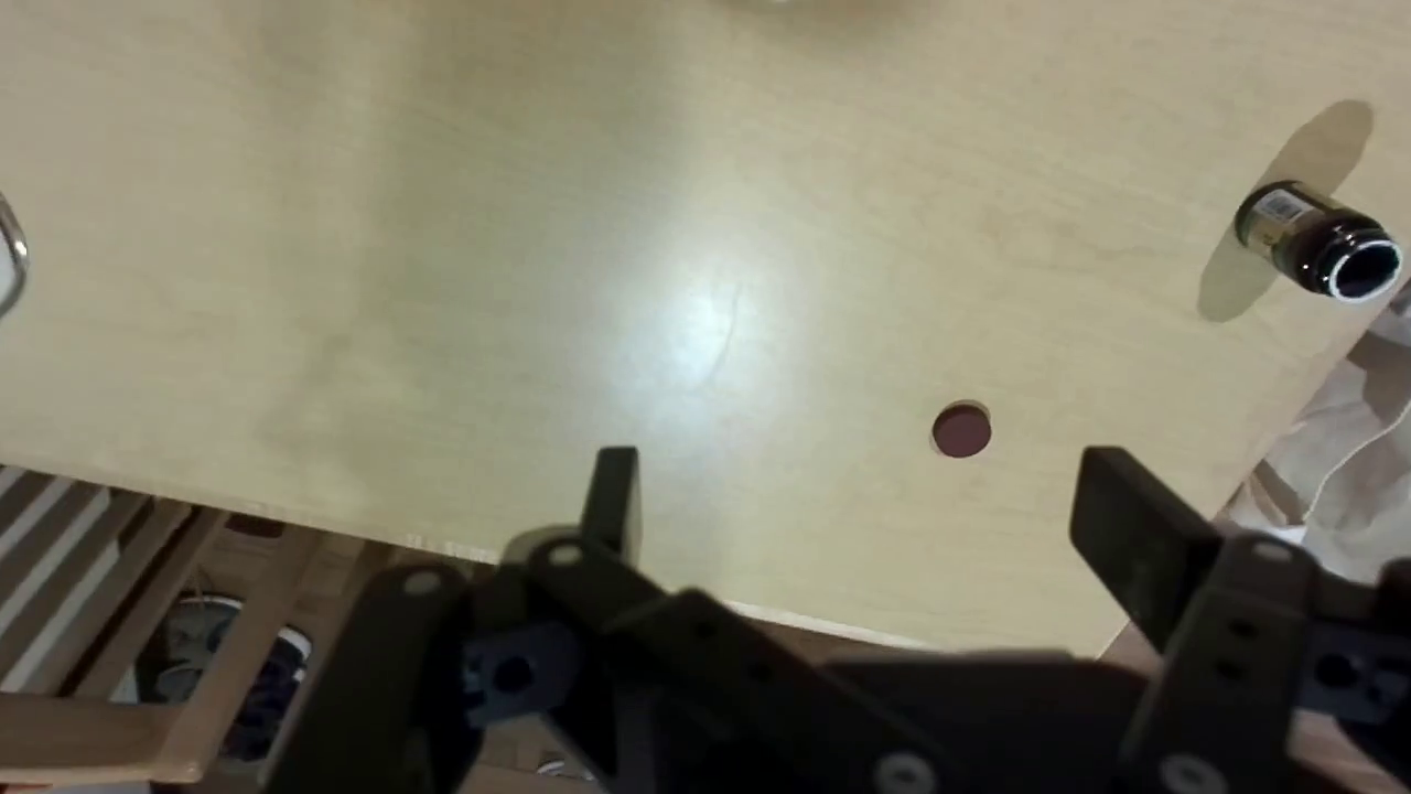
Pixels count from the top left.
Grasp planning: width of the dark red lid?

4.3 cm

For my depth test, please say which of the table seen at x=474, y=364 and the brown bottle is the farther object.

The table

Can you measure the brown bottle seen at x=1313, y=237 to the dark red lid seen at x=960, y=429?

23.4 cm

